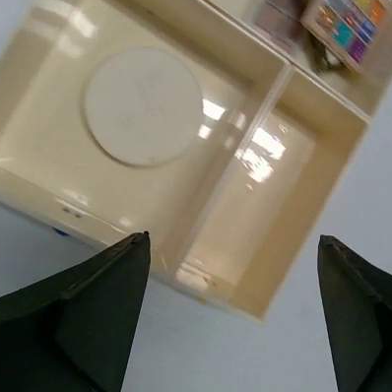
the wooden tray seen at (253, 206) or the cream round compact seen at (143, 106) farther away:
The wooden tray.
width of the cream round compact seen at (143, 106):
9 cm.
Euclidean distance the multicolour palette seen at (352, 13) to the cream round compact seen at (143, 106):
19 cm.
